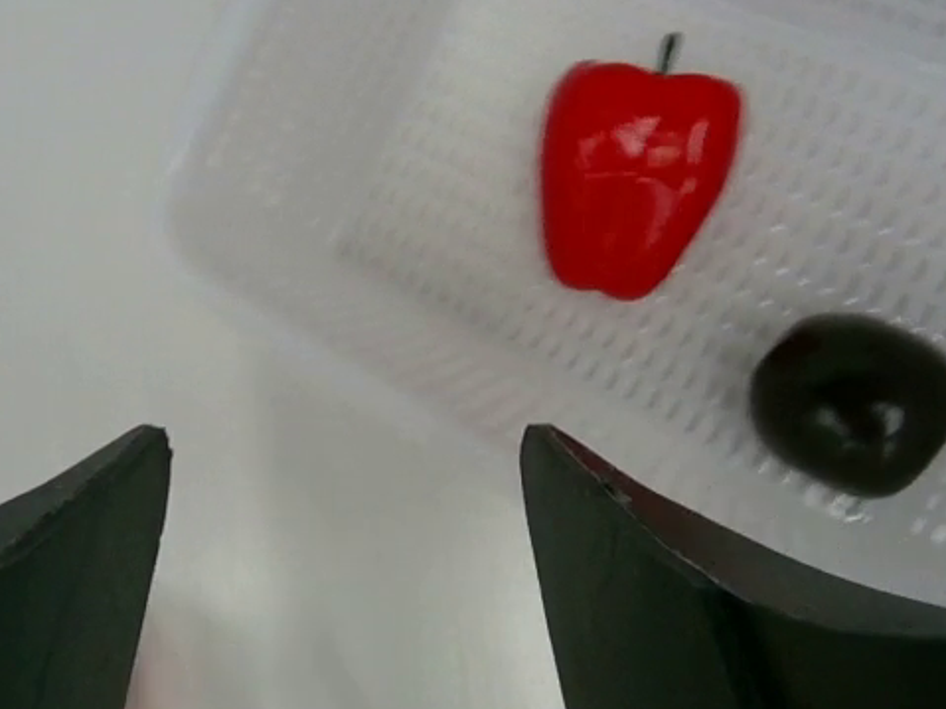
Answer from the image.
[request] What gripper opening do I need for the red pepper near x=636, y=141?
[reply] 0.070 m
[request] Tell which is farther away: the red pepper near x=636, y=141 or the white translucent tray near x=352, y=200.
[reply] The white translucent tray
[request] Estimate how far the white translucent tray near x=352, y=200 lies from the red pepper near x=636, y=141 in the physical scene.
[reply] 0.154 m
